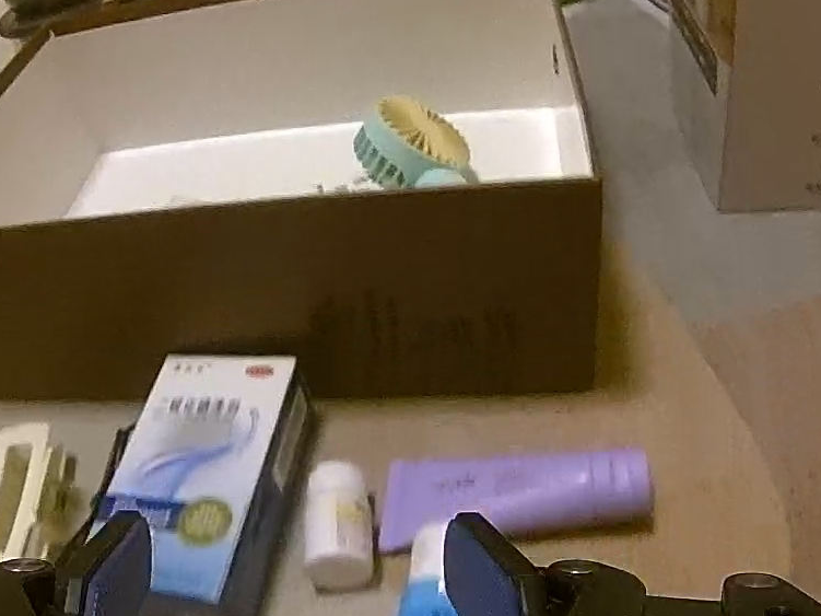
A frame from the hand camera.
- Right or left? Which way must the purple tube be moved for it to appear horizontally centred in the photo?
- Left.
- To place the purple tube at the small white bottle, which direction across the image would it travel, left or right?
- Left.
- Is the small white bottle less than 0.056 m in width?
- Yes.
